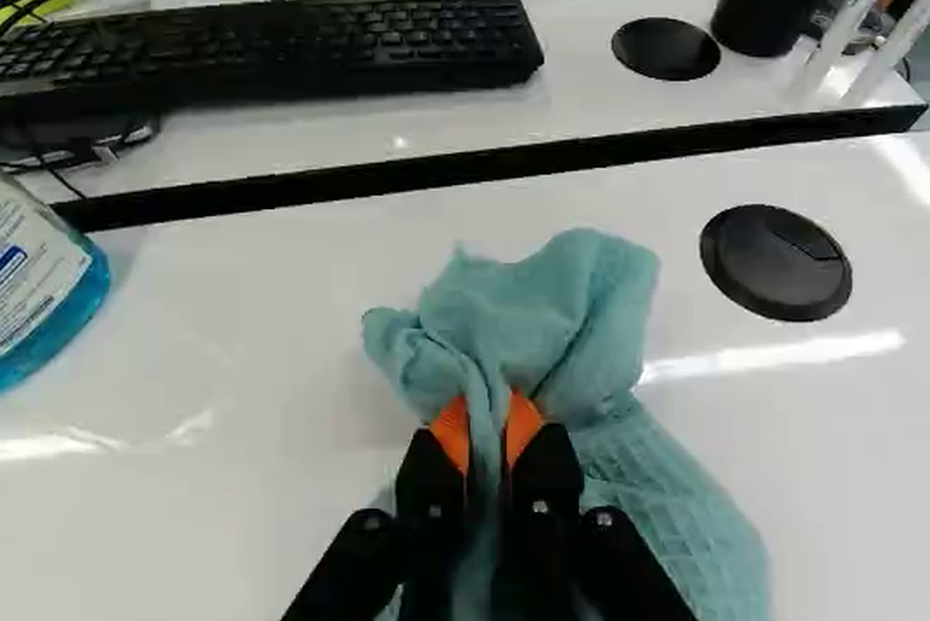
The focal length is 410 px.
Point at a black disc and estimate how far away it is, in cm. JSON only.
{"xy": [659, 47], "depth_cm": 34.4}
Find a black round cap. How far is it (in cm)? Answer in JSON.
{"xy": [770, 258], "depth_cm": 25.4}
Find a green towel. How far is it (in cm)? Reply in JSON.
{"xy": [547, 324], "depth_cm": 17.8}
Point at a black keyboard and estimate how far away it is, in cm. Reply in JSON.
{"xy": [151, 61], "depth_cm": 29.4}
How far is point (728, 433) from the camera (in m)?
0.208
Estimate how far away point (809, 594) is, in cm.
17.6
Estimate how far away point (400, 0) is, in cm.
34.0
